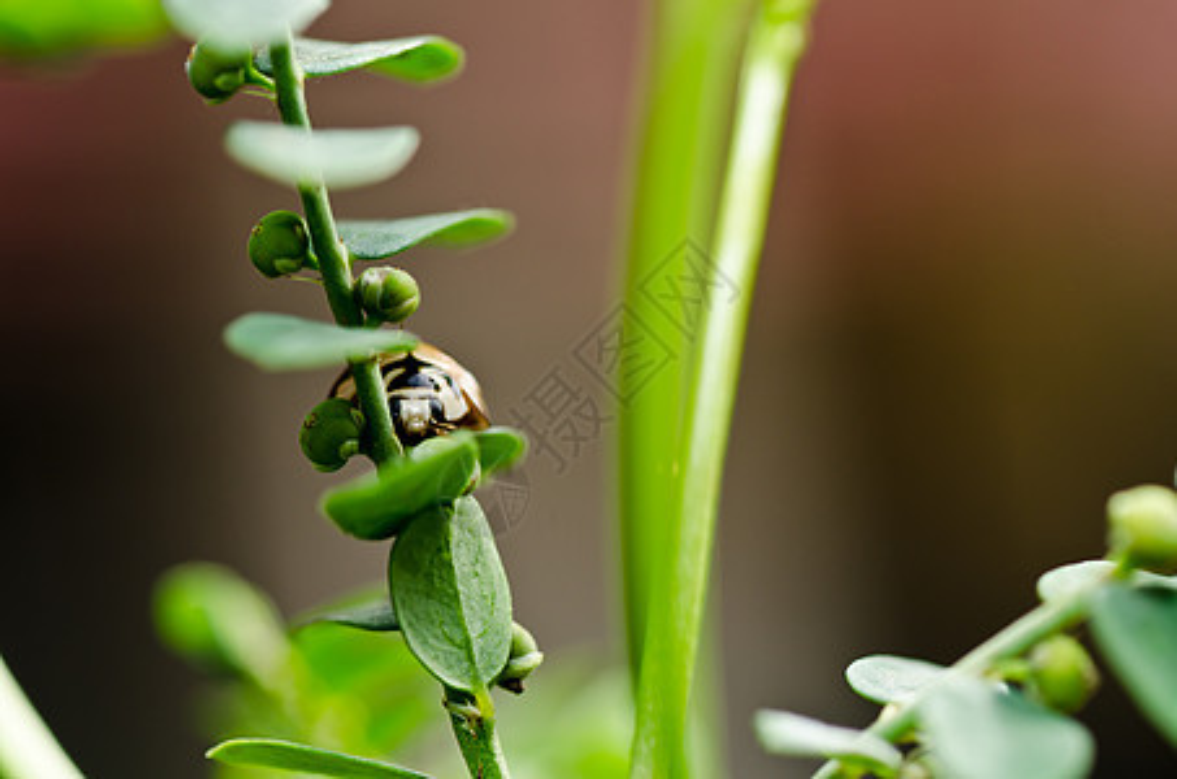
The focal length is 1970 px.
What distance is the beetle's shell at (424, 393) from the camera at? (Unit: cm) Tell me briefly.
The distance between the lens and the beetle's shell at (424, 393) is 7.2 cm.
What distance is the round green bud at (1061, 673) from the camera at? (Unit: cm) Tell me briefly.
The distance between the lens and the round green bud at (1061, 673) is 5.9 cm.
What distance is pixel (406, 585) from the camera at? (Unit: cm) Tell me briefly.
The distance between the lens and pixel (406, 585) is 6.7 cm.
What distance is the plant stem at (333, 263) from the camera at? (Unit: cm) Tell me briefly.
The distance between the lens and the plant stem at (333, 263) is 6.7 cm.
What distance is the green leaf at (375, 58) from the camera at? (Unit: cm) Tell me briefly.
The distance between the lens and the green leaf at (375, 58) is 7.0 cm.
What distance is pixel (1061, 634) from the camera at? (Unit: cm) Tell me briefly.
The distance between the lens and pixel (1061, 634) is 6.1 cm.
